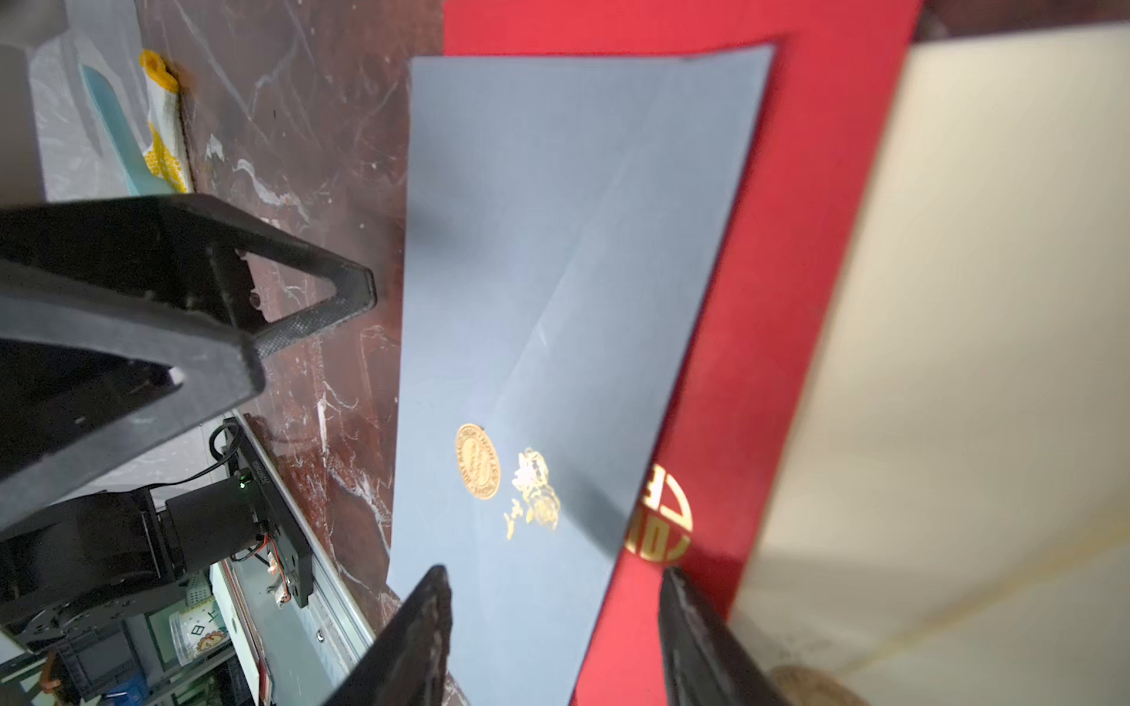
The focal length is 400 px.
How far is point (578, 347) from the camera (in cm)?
10.2
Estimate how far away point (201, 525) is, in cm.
33.0
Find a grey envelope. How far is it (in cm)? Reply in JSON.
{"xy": [574, 163], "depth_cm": 9.3}
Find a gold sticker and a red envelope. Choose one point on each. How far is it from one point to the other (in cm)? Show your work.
Gold sticker: at (649, 540), depth ~ 9.8 cm
Red envelope: at (841, 42), depth ~ 5.9 cm
Offset across the image ~ 8.8 cm
Depth offset = 9.8 - 5.9 = 3.9 cm
Straight-line distance = sqrt(offset across the image**2 + depth offset**2) = sqrt(8.8**2 + 3.9**2) = 9.6 cm
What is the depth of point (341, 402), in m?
0.220
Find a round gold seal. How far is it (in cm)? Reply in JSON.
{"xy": [480, 469], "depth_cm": 13.9}
